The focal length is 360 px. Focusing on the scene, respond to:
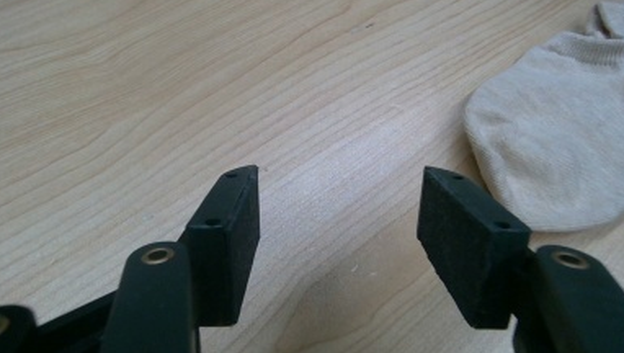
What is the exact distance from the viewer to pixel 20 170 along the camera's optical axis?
0.16 metres

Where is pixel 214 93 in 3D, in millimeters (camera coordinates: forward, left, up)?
(185, 51, 43)

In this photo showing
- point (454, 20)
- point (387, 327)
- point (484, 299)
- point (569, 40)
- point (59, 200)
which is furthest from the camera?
point (454, 20)

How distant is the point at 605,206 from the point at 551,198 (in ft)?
0.07

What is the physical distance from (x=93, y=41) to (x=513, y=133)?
0.765 ft

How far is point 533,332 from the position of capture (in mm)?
64

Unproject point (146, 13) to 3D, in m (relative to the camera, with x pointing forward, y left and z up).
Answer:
(0.218, 0.104, 0.102)

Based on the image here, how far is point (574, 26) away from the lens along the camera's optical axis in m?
0.21

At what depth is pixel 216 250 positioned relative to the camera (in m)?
0.07

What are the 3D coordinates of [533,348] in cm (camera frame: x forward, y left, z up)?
(6.4, -3.9, -3.1)

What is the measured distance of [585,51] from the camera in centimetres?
18.5

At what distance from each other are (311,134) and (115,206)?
93 mm

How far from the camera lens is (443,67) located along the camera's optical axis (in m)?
0.19

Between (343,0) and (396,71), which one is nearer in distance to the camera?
(396,71)

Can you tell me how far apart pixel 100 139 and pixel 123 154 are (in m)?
0.02

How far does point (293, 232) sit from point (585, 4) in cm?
23.3

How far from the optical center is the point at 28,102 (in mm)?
182

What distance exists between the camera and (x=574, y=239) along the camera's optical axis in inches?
5.72

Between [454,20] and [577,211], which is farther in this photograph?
[454,20]

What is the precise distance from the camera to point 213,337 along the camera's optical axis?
0.416ft

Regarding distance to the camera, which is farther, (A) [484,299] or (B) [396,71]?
(B) [396,71]

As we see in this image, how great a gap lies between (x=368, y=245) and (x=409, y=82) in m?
0.09

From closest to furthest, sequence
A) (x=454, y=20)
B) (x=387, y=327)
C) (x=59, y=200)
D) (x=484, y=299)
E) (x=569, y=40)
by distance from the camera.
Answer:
(x=484, y=299), (x=387, y=327), (x=59, y=200), (x=569, y=40), (x=454, y=20)
